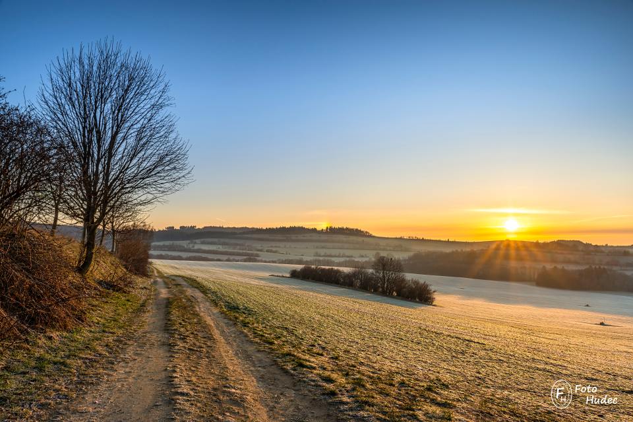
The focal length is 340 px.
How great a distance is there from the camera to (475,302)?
5900 centimetres

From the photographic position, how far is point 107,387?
22.4ft

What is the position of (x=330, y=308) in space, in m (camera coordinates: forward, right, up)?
(27.09, 1.14, -7.86)

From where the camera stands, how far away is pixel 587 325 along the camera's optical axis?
39625 millimetres

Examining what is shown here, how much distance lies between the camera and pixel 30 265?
31.4 feet

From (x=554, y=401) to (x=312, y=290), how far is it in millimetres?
42835

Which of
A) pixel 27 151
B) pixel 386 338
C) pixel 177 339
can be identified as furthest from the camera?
pixel 386 338

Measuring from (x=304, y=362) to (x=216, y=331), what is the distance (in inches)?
189

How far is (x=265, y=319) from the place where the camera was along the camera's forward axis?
1608 cm

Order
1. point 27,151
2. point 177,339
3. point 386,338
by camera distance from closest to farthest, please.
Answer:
point 27,151
point 177,339
point 386,338

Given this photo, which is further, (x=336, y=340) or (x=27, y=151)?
(x=336, y=340)

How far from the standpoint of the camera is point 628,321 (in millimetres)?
46969

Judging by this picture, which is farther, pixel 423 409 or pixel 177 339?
pixel 177 339

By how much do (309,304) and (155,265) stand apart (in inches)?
2334

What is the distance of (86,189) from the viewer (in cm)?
1770

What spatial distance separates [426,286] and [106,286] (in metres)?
46.1

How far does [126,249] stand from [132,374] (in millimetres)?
35349

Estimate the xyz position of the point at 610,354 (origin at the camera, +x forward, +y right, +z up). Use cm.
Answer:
(2005, 1750, -853)

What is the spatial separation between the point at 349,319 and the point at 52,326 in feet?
51.5

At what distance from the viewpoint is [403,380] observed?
902 cm

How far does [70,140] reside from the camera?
18094 mm

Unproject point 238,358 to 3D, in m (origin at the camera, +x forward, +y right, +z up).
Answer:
(9.48, -2.20, -4.16)

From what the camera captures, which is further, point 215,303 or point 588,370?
point 215,303
